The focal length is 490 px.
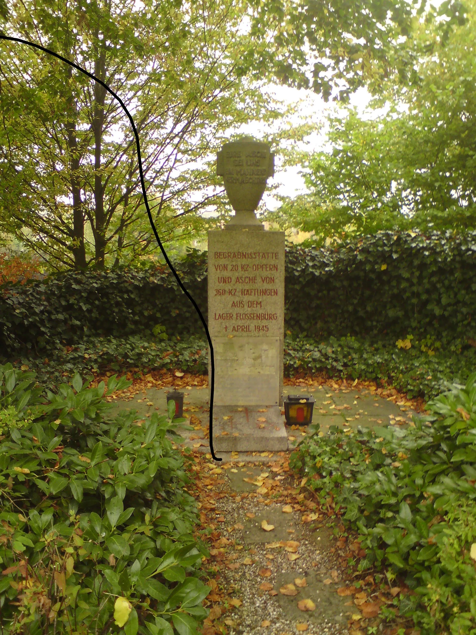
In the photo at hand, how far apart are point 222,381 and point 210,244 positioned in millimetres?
1548

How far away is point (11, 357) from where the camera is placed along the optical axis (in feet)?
22.7

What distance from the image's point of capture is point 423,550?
7.84 ft

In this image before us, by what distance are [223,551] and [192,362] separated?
15.5ft

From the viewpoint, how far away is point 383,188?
12.6 metres

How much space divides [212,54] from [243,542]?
30.9ft

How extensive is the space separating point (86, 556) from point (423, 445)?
79.8 inches

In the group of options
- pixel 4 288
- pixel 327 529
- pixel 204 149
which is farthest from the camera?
pixel 204 149

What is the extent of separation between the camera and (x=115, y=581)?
195cm

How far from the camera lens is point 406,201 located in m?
12.7

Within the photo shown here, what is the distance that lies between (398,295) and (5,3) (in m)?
7.04

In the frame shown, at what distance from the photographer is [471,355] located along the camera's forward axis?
6.89m

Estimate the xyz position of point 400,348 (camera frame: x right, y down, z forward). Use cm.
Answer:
(260, 50, 791)

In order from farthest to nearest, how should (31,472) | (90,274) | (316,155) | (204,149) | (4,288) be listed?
1. (316,155)
2. (204,149)
3. (90,274)
4. (4,288)
5. (31,472)

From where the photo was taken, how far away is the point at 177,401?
211 inches

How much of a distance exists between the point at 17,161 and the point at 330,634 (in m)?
8.27

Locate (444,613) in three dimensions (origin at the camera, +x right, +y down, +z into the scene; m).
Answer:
(0.90, 1.29, 2.15)

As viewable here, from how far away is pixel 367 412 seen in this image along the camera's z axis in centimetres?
595

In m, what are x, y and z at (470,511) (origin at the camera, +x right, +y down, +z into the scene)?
(1.07, 0.89, 2.26)

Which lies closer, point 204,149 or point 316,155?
point 204,149

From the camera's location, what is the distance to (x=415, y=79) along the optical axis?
7.45m

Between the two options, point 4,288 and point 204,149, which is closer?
point 4,288

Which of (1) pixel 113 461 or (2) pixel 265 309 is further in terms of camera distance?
(2) pixel 265 309
